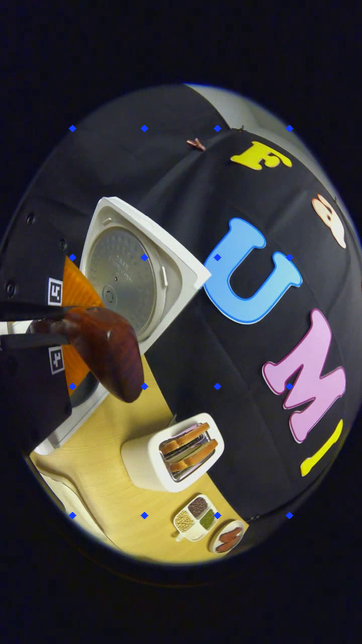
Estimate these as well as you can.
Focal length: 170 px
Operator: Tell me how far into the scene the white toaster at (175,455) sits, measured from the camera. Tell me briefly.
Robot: It's about 21.5 centimetres away.
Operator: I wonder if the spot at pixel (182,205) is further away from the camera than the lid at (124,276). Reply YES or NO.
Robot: YES.
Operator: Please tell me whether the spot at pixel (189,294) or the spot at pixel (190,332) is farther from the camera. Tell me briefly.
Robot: That would be the spot at pixel (190,332).
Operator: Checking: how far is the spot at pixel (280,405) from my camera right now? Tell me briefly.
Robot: Around 32.8 centimetres.
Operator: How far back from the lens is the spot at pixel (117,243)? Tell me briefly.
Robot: 19.6 centimetres.
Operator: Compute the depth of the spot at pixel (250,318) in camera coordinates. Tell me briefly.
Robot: 40.5 centimetres, roughly.
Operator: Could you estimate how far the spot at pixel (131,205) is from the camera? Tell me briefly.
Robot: The camera is 56.4 centimetres from the spot at pixel (131,205).
